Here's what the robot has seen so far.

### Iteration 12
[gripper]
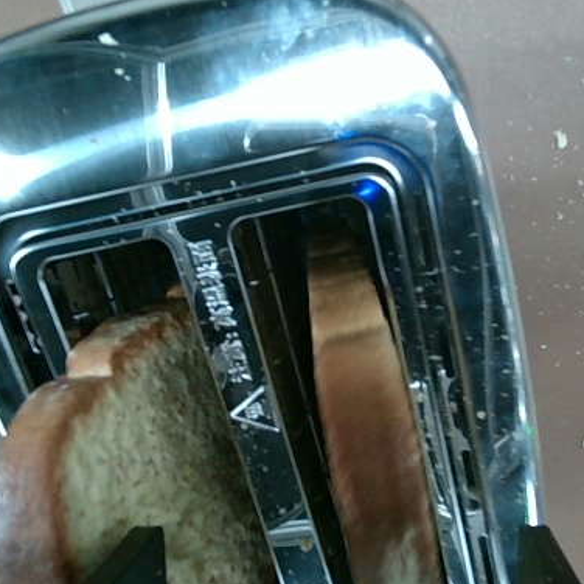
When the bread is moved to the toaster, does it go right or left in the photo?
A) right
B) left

B

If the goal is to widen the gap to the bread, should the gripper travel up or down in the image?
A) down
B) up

A


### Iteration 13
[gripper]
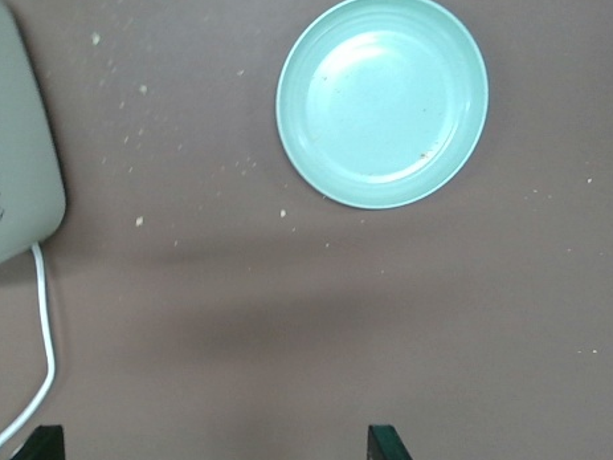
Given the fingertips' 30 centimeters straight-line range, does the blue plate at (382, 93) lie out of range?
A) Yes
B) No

A

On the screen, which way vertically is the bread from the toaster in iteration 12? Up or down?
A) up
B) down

B

